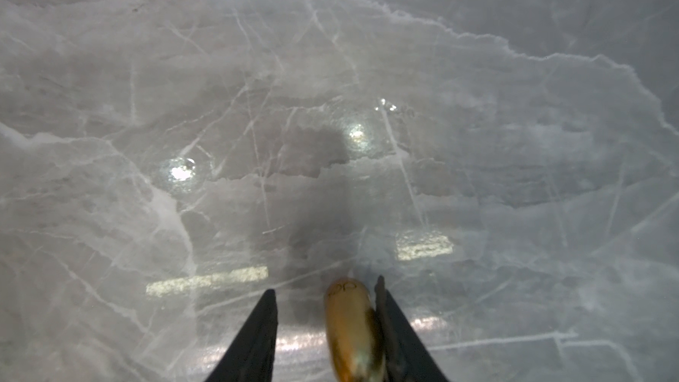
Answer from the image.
[INFO] camera range to the gold bullet-shaped lipstick (centimeters): 8.1
[INFO] the gold bullet-shaped lipstick lateral displacement (centimeters): right 0.8
